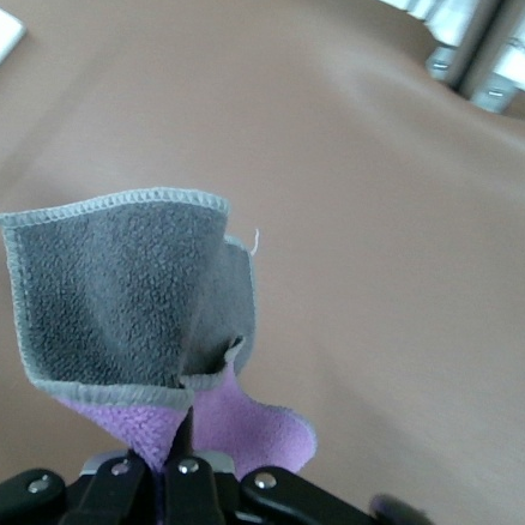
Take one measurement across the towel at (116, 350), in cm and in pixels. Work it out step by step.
Physical size ≈ 9.1 cm
Edge pixels: (26, 373), (254, 316)
Size in pixels = sqrt((254 - 26)^2 + (373 - 316)^2) = 235 px
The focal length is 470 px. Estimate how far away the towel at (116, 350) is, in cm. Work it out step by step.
Distance from the camera = focal length * physical size / size in pixels = 470 * 9.1 / 235 = 18.2 cm
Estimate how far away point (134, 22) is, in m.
0.573
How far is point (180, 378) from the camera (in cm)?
16.8
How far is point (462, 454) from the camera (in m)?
0.377
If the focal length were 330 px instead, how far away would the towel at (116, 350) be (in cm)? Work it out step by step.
Distance from the camera = focal length * physical size / size in pixels = 330 * 9.1 / 235 = 12.8 cm
